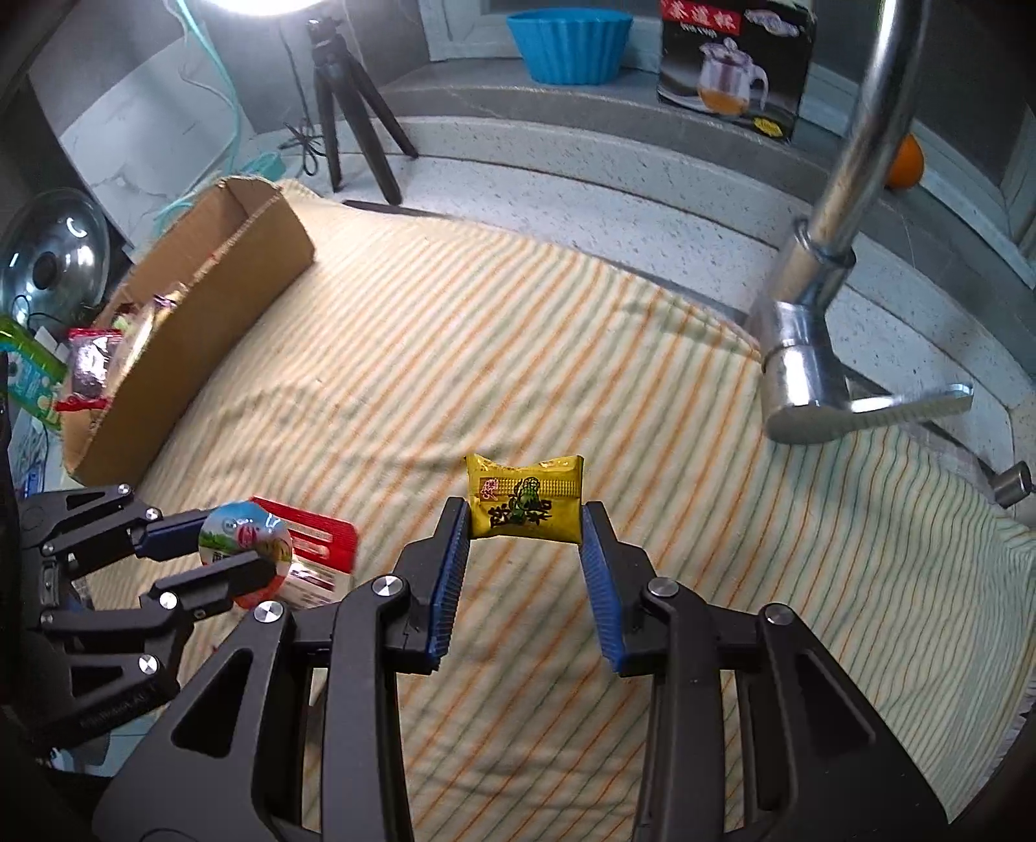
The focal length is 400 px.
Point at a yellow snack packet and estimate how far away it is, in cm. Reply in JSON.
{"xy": [534, 501], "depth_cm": 11.6}
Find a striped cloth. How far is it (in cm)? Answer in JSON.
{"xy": [426, 343], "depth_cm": 20.7}
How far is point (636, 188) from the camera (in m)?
0.29
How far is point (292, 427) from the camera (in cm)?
19.3
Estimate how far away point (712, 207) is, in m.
0.27
